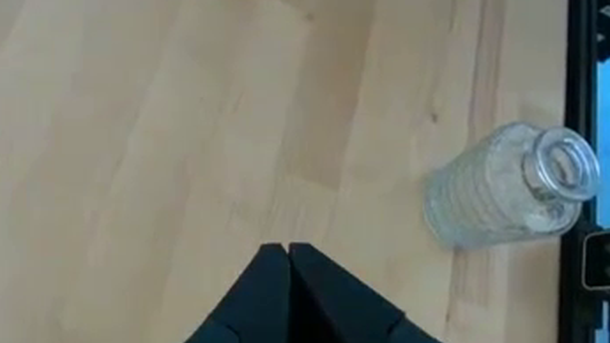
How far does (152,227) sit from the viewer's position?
0.330m

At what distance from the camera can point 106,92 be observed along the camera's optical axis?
1.129 ft

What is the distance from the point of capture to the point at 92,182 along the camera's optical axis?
0.323 metres

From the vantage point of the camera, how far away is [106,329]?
30.2 cm

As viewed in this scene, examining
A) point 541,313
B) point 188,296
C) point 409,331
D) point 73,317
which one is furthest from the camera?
point 541,313

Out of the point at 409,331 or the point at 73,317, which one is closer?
the point at 409,331

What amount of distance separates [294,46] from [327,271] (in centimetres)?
33.9

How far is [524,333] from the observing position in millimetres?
421

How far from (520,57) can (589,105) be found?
72mm

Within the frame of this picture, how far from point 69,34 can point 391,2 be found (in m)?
0.254

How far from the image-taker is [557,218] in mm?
356

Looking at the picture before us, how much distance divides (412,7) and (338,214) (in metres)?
0.196

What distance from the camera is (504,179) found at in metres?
0.352

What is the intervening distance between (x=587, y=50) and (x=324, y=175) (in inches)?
12.12

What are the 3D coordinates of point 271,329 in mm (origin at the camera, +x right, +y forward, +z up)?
(-4, 70, -19)

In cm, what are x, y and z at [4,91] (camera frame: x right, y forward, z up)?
(-17.8, 31.7, 4.8)

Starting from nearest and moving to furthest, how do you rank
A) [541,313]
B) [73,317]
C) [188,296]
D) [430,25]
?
[73,317]
[188,296]
[541,313]
[430,25]

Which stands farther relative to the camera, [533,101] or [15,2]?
[533,101]

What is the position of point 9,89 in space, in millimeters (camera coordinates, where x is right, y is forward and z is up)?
(-175, 318, 49)

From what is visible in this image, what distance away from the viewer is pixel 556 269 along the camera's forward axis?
1.483 feet

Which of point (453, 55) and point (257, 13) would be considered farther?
point (453, 55)

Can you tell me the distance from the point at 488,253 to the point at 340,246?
119 millimetres

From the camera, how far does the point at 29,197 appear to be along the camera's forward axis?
0.305m
